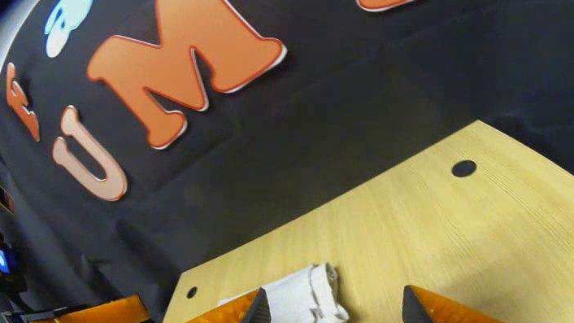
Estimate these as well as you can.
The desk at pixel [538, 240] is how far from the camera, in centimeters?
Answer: About 21.2 cm.
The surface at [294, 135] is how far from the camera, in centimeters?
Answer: About 52.9 cm.
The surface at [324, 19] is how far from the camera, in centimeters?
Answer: About 39.4 cm.
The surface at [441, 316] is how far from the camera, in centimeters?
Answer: About 8.3 cm.
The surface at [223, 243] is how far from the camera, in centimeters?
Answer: About 74.4 cm.
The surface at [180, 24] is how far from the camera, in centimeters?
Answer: About 39.2 cm.
